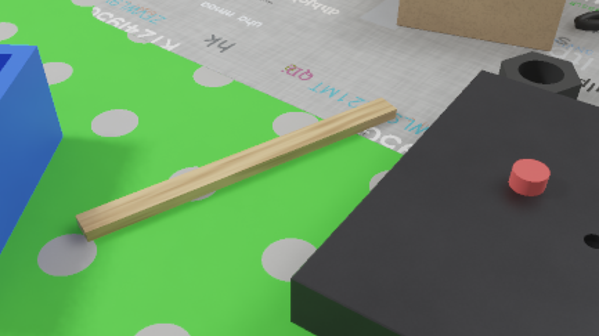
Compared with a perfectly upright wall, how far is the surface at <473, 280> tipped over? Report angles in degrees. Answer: 90
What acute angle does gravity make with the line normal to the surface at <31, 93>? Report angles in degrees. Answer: 90
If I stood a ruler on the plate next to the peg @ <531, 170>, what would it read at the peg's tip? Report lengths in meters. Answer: 0.007
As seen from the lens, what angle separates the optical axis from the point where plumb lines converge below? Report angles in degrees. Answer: 51
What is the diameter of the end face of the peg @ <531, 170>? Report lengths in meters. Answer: 0.013
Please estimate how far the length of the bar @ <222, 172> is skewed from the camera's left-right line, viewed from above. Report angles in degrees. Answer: 33
